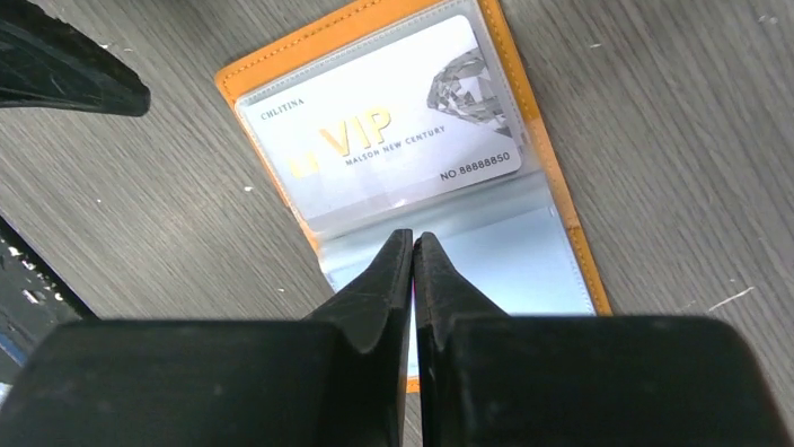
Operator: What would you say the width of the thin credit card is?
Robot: About 5.3 cm.
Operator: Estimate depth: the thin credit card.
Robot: About 16.6 cm.
